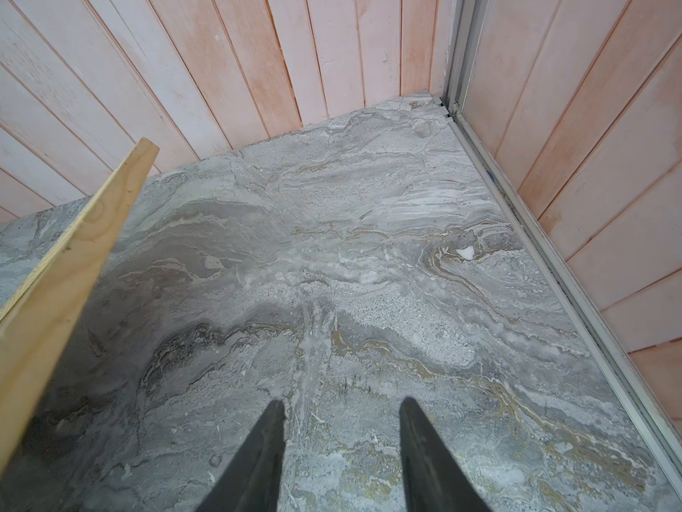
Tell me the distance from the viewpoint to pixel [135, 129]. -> 0.463 meters.
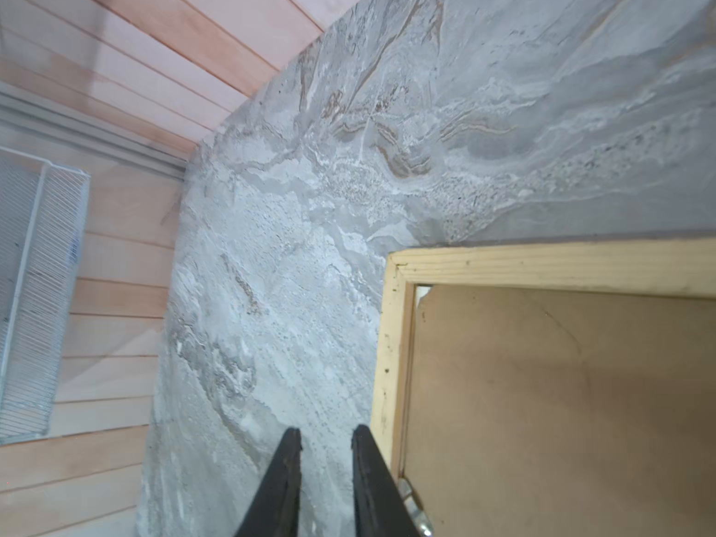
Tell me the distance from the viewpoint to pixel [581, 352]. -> 0.114 meters.
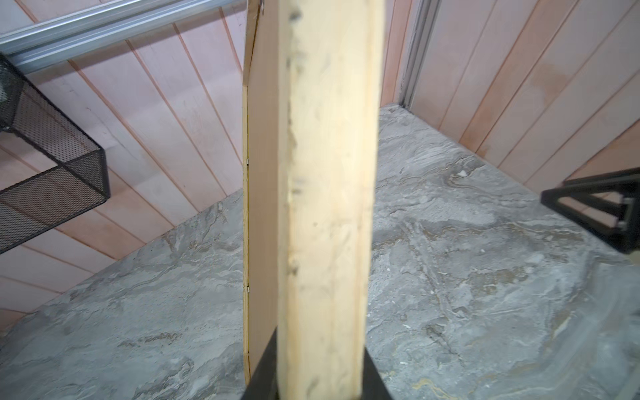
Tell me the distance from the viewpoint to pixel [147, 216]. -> 0.501 meters.
